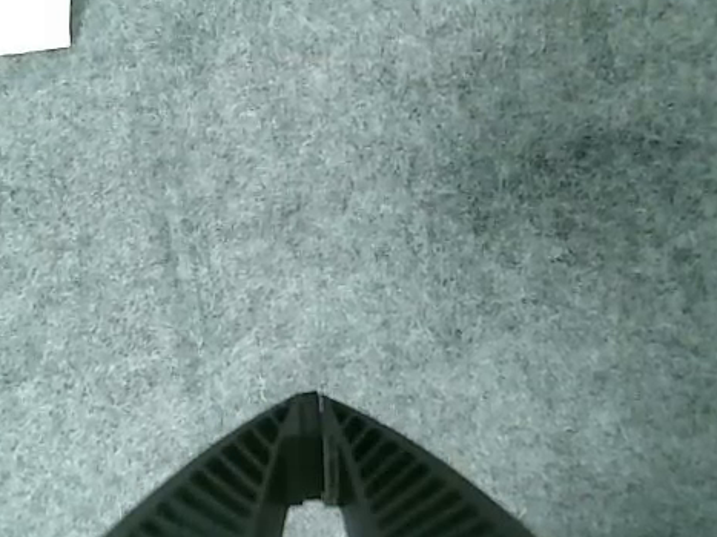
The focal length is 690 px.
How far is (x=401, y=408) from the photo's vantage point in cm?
22.0

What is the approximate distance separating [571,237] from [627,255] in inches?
0.68

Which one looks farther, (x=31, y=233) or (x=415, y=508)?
(x=31, y=233)

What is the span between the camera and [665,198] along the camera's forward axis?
0.210 metres

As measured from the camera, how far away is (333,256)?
0.728ft

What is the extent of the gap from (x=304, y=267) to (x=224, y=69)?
6.8 centimetres

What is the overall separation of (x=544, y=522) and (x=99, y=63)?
205 mm

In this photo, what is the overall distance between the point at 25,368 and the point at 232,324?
0.075 meters

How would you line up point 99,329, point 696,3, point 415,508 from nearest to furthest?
point 415,508 → point 696,3 → point 99,329

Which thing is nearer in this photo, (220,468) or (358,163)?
(220,468)

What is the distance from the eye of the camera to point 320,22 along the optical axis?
0.723 ft

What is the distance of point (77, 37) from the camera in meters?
0.229

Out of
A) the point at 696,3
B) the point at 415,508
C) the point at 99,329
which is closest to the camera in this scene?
the point at 415,508

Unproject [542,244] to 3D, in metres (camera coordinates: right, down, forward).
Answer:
(0.057, -0.007, 0.214)

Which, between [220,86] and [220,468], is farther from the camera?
[220,86]

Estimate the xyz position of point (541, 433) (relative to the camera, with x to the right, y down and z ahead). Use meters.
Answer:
(0.057, 0.052, 0.215)

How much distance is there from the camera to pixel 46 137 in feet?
0.764

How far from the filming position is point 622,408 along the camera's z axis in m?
0.212

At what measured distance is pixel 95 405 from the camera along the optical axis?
234 mm

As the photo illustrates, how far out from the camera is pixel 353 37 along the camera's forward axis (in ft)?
0.719

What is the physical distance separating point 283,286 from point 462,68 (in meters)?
0.088

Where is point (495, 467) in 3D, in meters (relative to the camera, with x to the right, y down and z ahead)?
(0.043, 0.063, 0.217)

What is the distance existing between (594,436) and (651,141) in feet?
0.299
